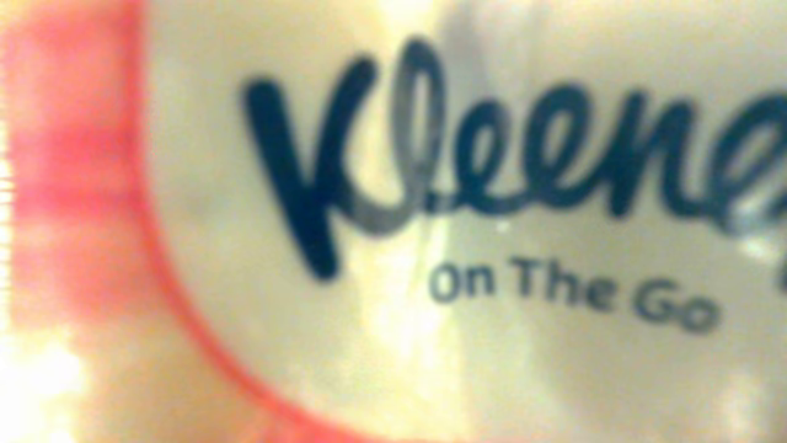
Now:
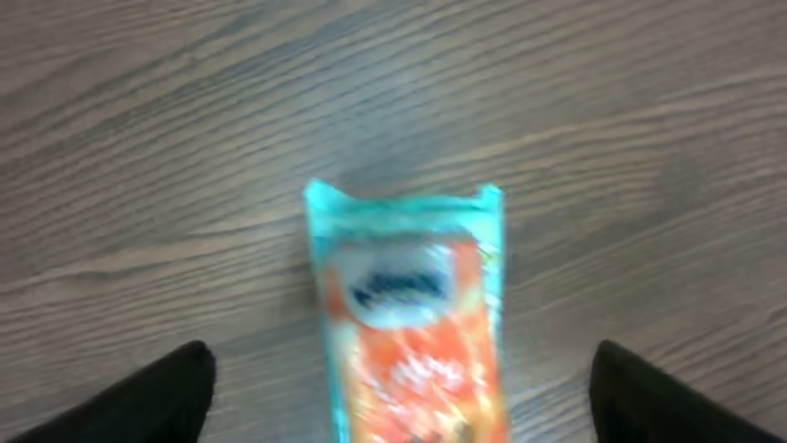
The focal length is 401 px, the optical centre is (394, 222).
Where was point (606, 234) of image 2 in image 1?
hidden
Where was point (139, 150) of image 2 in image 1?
out of view
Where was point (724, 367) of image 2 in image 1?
out of view
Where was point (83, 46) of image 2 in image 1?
out of view
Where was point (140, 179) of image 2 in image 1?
out of view
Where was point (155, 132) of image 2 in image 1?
out of view
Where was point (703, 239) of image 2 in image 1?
out of view
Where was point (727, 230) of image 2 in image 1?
out of view
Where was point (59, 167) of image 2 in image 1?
out of view
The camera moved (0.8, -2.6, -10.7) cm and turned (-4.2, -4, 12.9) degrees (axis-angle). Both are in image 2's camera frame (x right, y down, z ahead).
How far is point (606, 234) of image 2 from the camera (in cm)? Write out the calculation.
Same point in image 1: hidden, so can't triangulate
Depth by eye ≈ 26.7 cm
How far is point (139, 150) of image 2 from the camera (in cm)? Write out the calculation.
Same point in image 1: out of view, so can't triangulate
Depth by eye ≈ 24.3 cm
